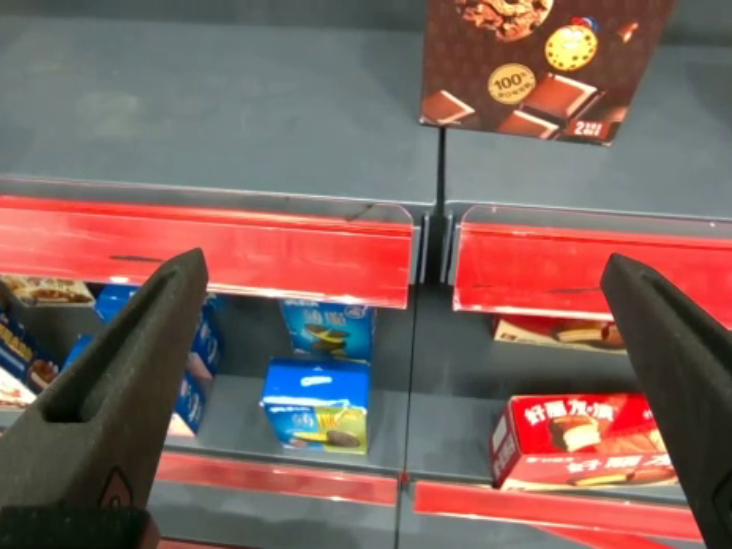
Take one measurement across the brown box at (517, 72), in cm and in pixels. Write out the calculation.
True span ≈ 9.1 cm
Endpoints: (423, 72), (644, 72)
Span in pixels = 644 - 423 = 221 px
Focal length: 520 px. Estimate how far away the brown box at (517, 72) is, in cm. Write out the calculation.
Distance = focal length × true span / span in pixels = 520 × 9.1 / 221 = 21.4 cm
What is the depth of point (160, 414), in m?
0.096
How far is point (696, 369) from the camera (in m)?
0.088
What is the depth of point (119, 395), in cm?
8.1
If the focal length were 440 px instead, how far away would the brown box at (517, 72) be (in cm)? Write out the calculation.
Distance = focal length × true span / span in pixels = 440 × 9.1 / 221 = 18.1 cm
